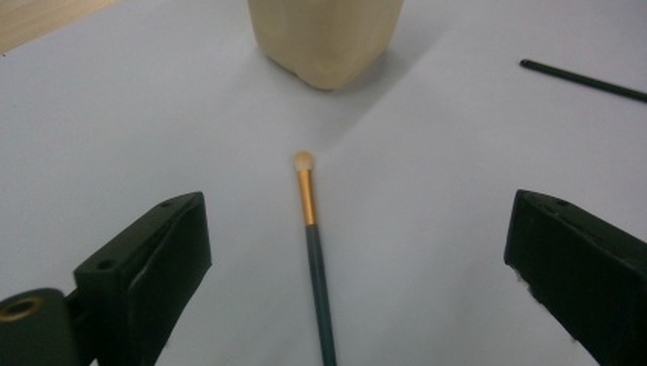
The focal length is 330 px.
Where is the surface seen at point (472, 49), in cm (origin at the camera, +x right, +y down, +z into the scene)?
(11.8, -10.6, 26.0)

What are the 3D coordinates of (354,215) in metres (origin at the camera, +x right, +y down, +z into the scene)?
(0.019, 0.019, 0.195)

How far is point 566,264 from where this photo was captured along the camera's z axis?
6.2cm

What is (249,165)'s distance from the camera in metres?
0.206

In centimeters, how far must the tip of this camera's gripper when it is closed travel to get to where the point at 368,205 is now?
8.8

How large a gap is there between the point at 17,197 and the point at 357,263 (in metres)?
0.200

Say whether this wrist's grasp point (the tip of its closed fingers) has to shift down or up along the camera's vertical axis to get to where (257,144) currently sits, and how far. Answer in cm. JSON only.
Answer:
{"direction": "up", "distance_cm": 3.2}

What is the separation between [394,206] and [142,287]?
0.515 feet

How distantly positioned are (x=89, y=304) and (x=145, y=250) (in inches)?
0.49

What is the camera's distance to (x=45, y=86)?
22.5cm

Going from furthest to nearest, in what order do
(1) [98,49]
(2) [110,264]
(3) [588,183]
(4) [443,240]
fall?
1. (1) [98,49]
2. (3) [588,183]
3. (4) [443,240]
4. (2) [110,264]

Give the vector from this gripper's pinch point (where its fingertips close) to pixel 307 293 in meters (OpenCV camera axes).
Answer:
(-0.019, 0.052, 0.062)

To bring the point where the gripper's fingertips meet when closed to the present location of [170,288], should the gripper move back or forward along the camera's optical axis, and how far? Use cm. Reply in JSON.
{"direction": "back", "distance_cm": 4.0}

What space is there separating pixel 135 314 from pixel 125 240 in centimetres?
1.5

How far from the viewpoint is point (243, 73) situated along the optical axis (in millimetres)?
237

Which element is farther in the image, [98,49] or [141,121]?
[98,49]

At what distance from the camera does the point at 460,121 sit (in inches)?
9.01

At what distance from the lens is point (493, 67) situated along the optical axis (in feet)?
0.827

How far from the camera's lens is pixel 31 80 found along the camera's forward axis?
22.6 centimetres

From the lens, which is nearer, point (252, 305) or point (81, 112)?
point (252, 305)

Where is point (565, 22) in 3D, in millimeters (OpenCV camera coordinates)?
(207, -137, 279)

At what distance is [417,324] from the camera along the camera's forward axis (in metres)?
0.171

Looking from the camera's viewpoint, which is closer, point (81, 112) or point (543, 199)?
point (543, 199)

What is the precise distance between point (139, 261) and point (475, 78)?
0.255 meters

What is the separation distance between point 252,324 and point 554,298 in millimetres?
139

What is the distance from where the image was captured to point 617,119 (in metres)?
0.236

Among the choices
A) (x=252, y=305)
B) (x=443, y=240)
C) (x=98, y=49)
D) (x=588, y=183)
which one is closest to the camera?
(x=252, y=305)
